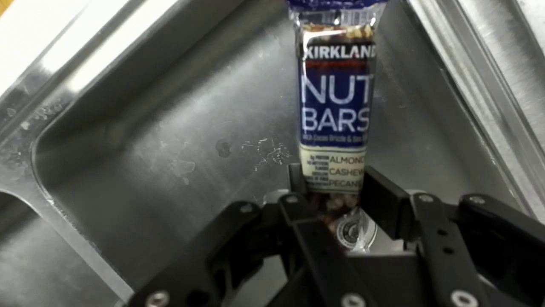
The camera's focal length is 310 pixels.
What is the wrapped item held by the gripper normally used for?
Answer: It is normally eaten as a snack.
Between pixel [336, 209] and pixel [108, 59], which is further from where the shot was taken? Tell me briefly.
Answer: That's pixel [108, 59].
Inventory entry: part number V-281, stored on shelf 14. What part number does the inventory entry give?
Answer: V-281
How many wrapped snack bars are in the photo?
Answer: There is one wrapped snack bar.
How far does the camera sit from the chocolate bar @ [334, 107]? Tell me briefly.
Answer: 13.0 cm.
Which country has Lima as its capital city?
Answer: Peru
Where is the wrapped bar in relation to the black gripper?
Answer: The wrapped bar is between the fingers of the black gripper.
